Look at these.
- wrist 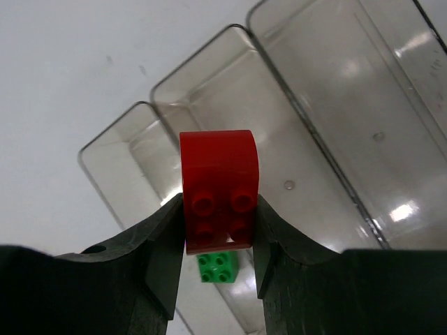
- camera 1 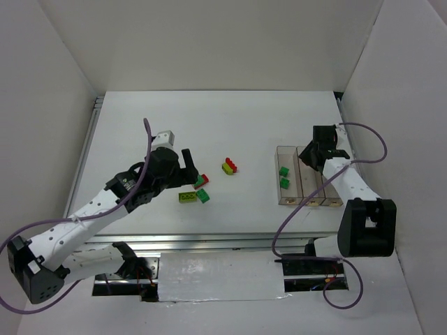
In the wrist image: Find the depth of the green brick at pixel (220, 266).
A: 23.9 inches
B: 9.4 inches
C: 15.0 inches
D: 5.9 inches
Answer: B
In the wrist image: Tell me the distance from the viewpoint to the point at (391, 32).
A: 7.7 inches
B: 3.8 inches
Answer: A
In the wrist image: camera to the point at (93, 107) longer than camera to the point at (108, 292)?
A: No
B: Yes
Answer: B
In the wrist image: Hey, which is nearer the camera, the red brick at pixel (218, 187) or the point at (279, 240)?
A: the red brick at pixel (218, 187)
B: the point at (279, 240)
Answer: B
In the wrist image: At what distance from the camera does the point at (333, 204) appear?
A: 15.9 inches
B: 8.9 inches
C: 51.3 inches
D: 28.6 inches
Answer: B
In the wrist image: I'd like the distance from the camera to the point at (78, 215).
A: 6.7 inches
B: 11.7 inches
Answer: B
